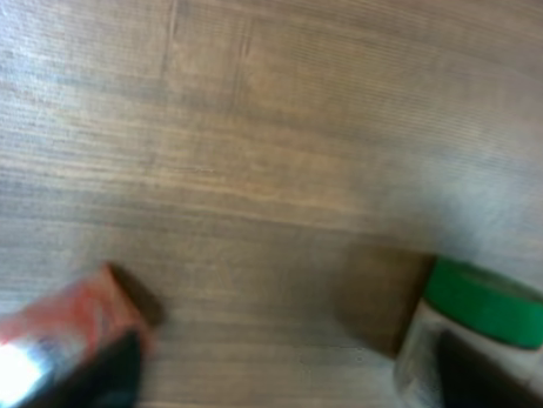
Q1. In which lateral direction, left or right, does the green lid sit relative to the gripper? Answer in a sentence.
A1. Pretty sure it's right.

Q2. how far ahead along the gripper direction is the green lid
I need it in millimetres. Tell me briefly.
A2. Still 82 mm.

